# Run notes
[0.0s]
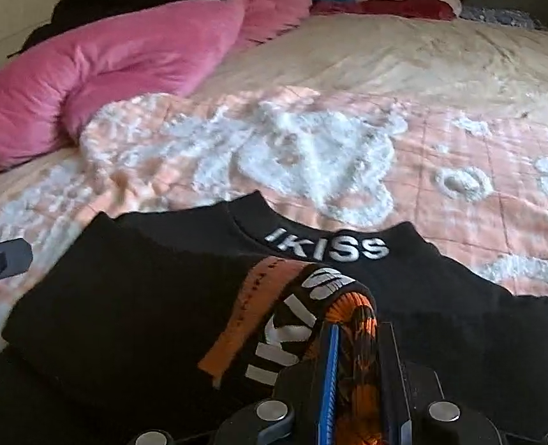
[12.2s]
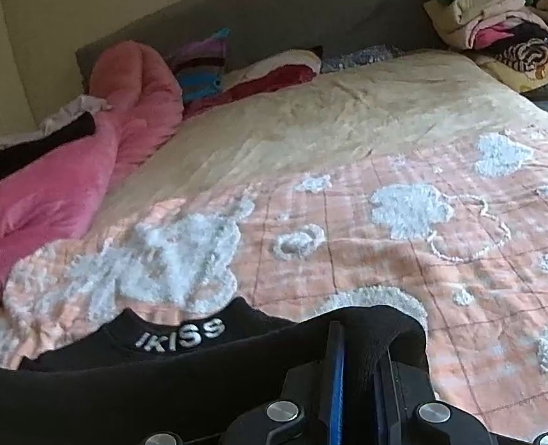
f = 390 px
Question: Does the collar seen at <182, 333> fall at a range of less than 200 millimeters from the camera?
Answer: no

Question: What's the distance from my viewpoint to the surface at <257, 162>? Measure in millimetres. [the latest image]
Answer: approximately 778 millimeters

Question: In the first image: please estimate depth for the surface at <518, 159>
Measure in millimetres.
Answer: approximately 395 millimeters

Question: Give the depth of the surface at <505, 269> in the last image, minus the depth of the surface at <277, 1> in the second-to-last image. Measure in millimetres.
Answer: -934 millimeters

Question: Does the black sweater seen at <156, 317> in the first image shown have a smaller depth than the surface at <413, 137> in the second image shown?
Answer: yes

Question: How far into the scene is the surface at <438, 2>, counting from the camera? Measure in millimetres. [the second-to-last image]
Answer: approximately 1326 millimeters

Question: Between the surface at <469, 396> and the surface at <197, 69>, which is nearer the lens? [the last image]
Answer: the surface at <469, 396>

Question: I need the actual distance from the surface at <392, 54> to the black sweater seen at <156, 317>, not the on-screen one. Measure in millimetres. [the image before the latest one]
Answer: approximately 830 millimeters

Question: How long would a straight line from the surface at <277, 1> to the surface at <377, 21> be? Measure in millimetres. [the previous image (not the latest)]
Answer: approximately 367 millimeters

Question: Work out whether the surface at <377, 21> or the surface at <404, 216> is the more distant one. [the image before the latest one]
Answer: the surface at <377, 21>

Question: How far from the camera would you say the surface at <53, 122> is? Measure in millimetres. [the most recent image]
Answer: approximately 1230 millimeters

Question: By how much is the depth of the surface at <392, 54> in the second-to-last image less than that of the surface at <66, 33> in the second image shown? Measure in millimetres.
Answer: 1338 millimeters

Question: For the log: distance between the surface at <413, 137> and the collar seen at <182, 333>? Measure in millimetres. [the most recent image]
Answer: approximately 528 millimeters

